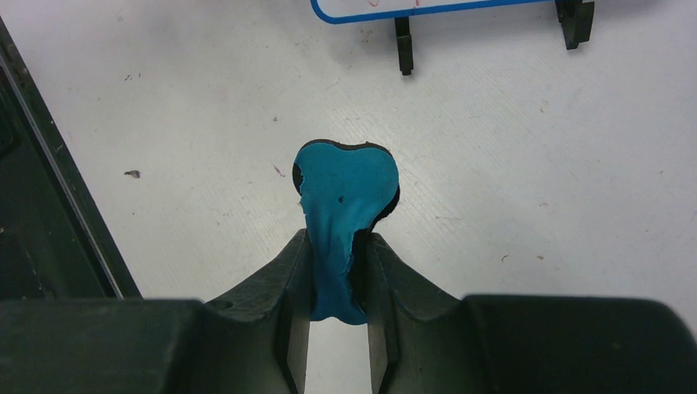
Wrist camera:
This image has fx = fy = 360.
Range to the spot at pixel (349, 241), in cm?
About 12.5 cm from the camera.

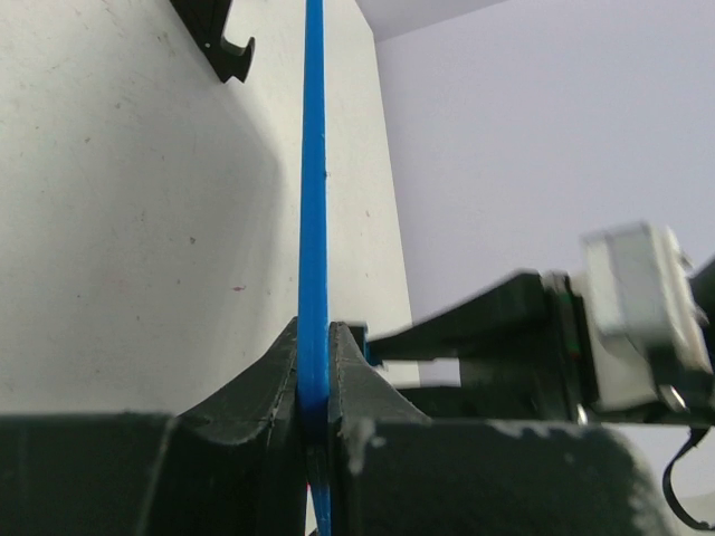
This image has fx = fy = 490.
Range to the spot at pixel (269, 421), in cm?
About 7.3 cm from the camera.

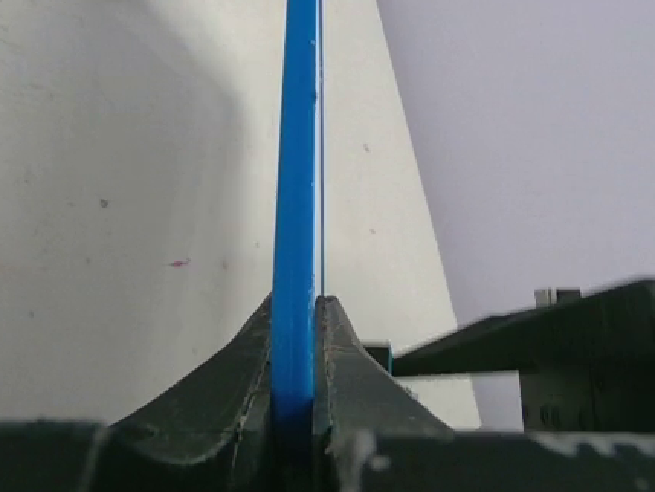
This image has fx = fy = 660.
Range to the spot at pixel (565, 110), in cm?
About 79.8 cm from the camera.

